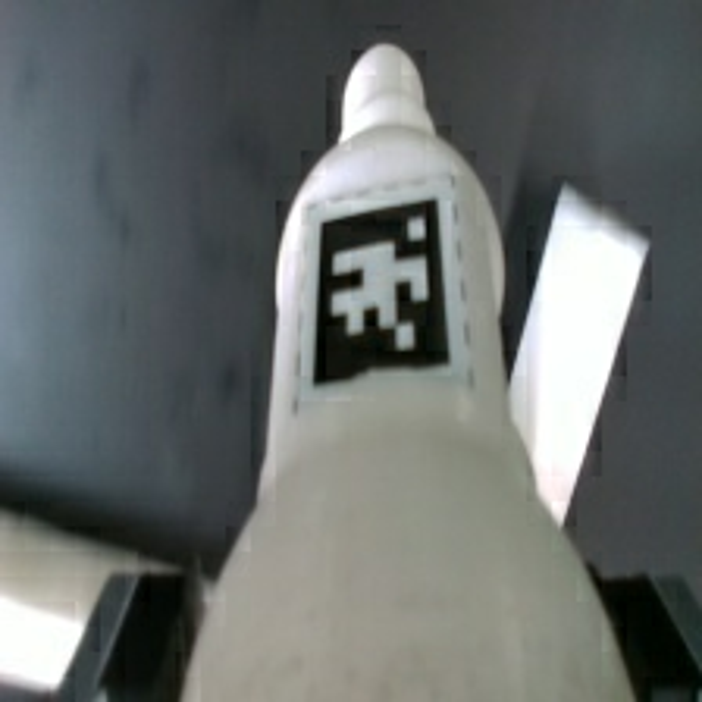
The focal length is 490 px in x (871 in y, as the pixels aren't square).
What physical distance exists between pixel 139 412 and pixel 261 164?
0.081 meters

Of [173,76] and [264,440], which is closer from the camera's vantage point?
[173,76]

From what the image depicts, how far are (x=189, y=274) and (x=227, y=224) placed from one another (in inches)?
0.78

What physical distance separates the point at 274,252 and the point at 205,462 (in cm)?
6.3

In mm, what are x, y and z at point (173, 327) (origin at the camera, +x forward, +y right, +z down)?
(207, -76, -4)

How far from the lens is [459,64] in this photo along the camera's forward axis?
0.196 meters

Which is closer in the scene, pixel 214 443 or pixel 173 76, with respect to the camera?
pixel 173 76

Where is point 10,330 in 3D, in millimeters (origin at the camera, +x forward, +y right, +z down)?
(201, -140, -3)

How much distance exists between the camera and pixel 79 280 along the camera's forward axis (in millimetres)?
199

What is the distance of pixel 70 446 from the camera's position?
0.214m

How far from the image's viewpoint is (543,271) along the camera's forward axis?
0.210m

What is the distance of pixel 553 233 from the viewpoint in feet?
0.681

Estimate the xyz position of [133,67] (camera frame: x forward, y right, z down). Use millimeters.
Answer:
(186, -83, -59)

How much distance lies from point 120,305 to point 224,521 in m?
0.070

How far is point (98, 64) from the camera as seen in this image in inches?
7.27

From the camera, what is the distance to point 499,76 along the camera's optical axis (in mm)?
199

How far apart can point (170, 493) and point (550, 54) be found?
0.192m

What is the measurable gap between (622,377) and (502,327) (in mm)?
60

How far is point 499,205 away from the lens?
20.9cm

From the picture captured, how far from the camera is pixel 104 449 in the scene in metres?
0.215
